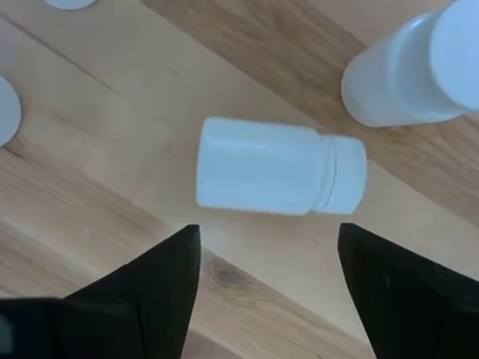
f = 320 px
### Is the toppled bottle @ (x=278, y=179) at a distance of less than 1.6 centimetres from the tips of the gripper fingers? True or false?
False.

